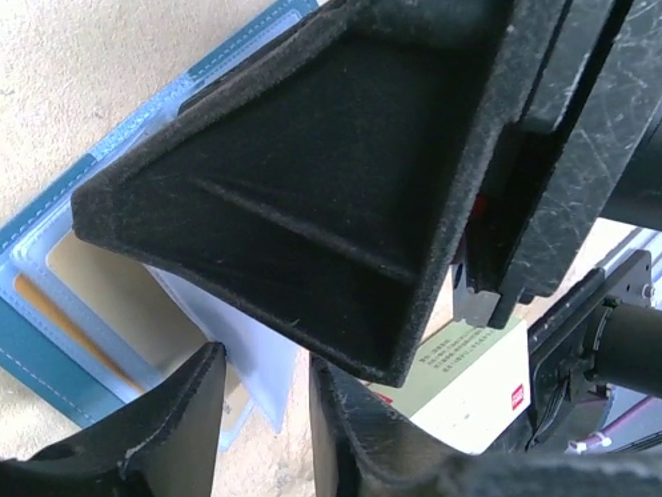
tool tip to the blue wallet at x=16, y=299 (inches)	2.8
